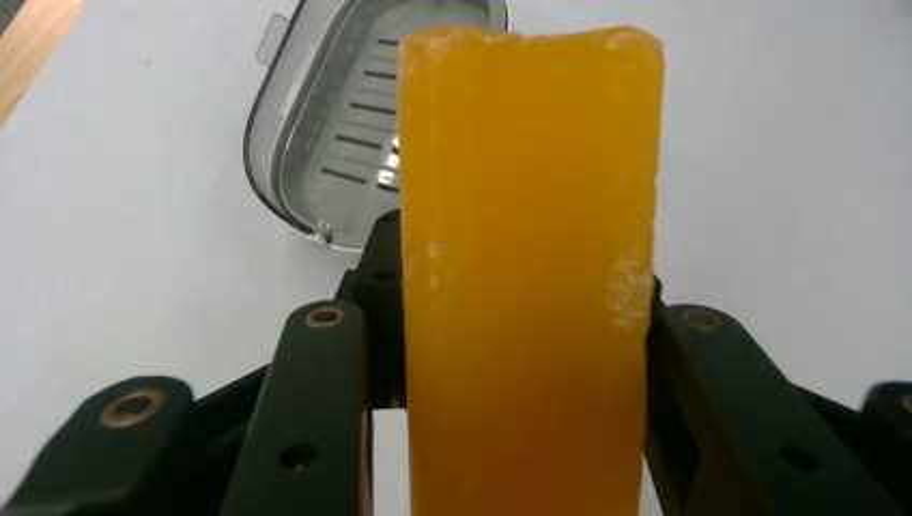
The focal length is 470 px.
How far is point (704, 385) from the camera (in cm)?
6.2
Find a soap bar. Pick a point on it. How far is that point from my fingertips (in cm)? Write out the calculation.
Where the fingertips would meet: pixel (476, 238), depth ≈ 10.8 cm
Soap bar: pixel (530, 110), depth ≈ 6.7 cm
Forward = object depth − fingertip depth = 6.7 − 10.8 = -4.1 cm
Right of the fingertips ≈ 0.6 cm
Down from the fingertips ≈ -1.6 cm
Distance = √(forward² + right² + down²) = √((-4.1)² + 0.6² + (-1.6)²) = 4.4 cm
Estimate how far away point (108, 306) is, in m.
0.237
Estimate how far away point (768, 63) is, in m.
0.225
